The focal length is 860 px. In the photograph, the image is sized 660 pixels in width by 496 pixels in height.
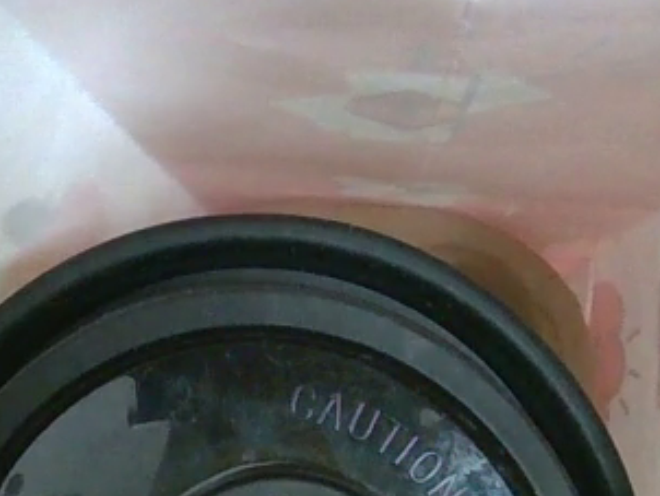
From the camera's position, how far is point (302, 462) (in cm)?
8.9

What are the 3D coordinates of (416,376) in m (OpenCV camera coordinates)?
(0.009, 0.013, 0.089)

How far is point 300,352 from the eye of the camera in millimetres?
90

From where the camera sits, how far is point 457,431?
3.56 inches

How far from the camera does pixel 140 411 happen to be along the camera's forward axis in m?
0.088

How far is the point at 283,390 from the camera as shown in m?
0.090

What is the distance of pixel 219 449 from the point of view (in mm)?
89

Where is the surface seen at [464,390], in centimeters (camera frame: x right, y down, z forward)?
(1.4, 1.5, 8.9)

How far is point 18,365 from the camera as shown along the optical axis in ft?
0.310

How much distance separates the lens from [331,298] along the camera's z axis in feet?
0.294
